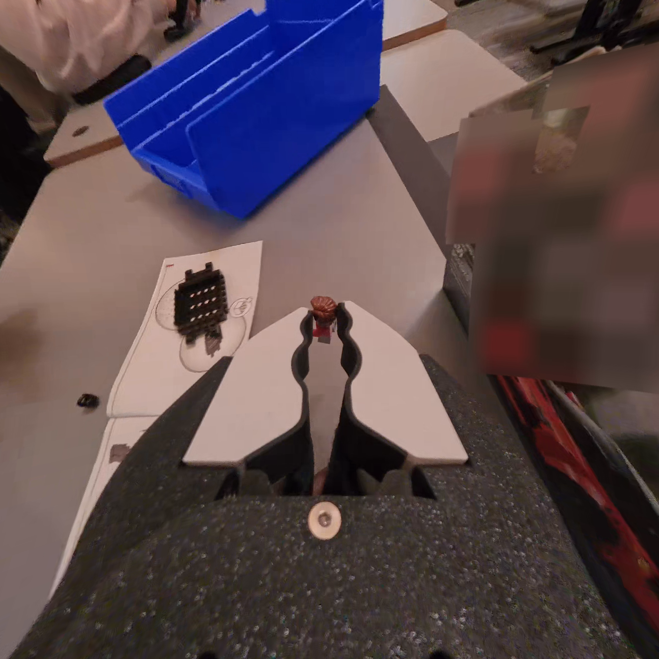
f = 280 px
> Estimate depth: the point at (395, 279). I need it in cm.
25.6 centimetres
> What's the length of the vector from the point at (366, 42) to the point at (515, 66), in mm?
1955 millimetres
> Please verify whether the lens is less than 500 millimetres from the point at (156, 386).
Yes
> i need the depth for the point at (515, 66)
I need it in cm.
154.5 centimetres
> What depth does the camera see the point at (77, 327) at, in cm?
31.0 centimetres
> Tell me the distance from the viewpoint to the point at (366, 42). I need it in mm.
312 millimetres
